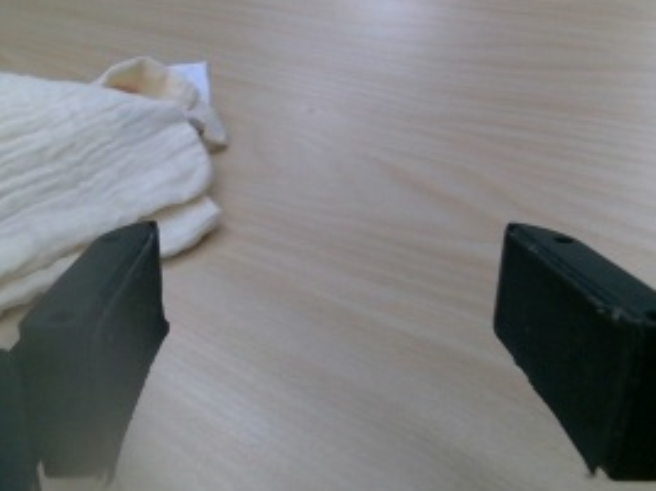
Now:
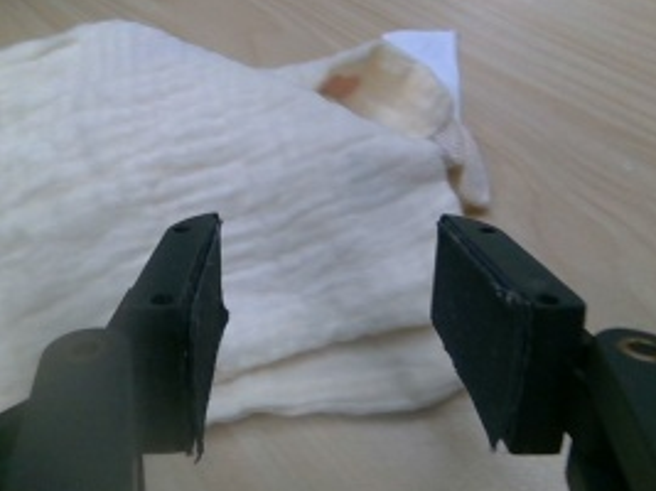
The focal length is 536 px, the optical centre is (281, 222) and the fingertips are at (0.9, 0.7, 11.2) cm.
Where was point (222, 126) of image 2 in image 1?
[31, 110]
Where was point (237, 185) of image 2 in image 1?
[44, 142]
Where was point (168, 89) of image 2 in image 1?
out of view
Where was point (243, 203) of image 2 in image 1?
[48, 154]
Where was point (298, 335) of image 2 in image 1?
[93, 224]
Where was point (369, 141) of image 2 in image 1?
[132, 102]
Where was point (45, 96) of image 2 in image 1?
out of view
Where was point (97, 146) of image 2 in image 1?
out of view
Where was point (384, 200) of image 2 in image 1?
[145, 135]
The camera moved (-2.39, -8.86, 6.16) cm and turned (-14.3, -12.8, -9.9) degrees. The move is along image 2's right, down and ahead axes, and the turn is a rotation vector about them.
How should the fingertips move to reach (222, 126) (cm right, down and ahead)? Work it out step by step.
Match in image 1: (31, 110)
Lens distortion: small
Without the rotation = (31, 110) rotated by (14.3, 12.8, 9.9) degrees = (183, -60)
Shift in y = -60 - 126 = -186 px
Pixels from centre = -60 - 222 = -282 px
Depth = (focal length * move down - pixels from centre * move ahead) / shift = (536 * (-8.86) - (-282) * 6.16) / (-186) = (-4748.96 - (-1737.12)) / (-186) = -3011.84 / (-186) = 16.2 cm
Right of the camera = (x - centre x) * depth / focal length = (222 - 281) * 16.2 / 536 = -1.8 cm
Down from the camera = (y - centre y) * depth / focal length = (126 - 222) * 16.2 / 536 = -2.9 cm
From the fingertips = (right, down, depth) - fingertips = (-1.8, -2.9, 16.2) - (0.9, 0.7, 11.2) = (-2.7, -3.6, 5.0) cm
Between the fingers? no
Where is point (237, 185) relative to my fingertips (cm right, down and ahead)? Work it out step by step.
Match in image 1: (44, 142)
Lens distortion: small
Without the rotation = (44, 142) rotated by (14.3, 12.8, 9.9) degrees = (192, -23)
Shift in y = -23 - 185 = -208 px
Pixels from centre = -23 - 222 = -245 px
Depth = (focal length * move down - pixels from centre * move ahead) / shift = (536 * (-8.86) - (-245) * 6.16) / (-208) = (-4748.96 - (-1509.2)) / (-208) = -3239.76 / (-208) = 15.6 cm
Right of the camera = (x - centre x) * depth / focal length = (237 - 281) * 15.6 / 536 = -1.3 cm
Down from the camera = (y - centre y) * depth / focal length = (185 - 222) * 15.6 / 536 = -1.1 cm
From the fingertips = (right, down, depth) - fingertips = (-1.3, -1.1, 15.6) - (0.9, 0.7, 11.2) = (-2.2, -1.8, 4.4) cm
Between the fingers? no
